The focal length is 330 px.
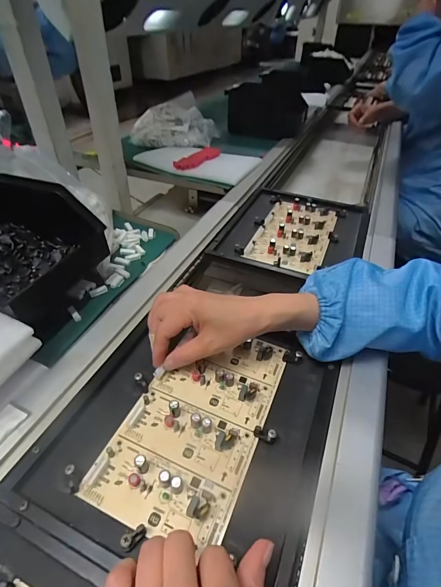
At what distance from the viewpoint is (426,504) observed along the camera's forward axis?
23.4 centimetres

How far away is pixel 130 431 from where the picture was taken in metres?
0.317

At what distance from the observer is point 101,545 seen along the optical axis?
247 mm

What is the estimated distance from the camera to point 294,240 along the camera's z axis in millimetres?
580

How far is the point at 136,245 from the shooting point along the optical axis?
52.5 centimetres

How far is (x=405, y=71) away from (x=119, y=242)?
86.7cm

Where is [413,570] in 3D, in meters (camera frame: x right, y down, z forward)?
(0.132, 0.190, 0.226)

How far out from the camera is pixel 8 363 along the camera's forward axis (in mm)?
307

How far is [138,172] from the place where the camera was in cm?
78.0

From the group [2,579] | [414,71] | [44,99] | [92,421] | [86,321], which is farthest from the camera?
[414,71]

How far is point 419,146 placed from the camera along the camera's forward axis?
3.491ft

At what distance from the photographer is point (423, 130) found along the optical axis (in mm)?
1037

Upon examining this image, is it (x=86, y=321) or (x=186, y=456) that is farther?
(x=86, y=321)

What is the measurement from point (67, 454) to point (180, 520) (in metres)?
0.117

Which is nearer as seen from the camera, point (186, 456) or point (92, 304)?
point (186, 456)

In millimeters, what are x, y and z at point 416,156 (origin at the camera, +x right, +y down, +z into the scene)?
(637, -446, 1072)

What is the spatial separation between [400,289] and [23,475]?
39.0 cm

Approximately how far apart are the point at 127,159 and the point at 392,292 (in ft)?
2.196

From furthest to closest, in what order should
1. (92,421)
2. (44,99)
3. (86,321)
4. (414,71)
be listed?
(414,71) > (44,99) > (86,321) > (92,421)

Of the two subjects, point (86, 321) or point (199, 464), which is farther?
point (86, 321)

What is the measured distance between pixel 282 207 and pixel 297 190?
434 mm

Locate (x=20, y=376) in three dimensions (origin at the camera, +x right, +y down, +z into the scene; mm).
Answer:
(-208, 87, 343)

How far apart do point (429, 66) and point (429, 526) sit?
101.6 cm
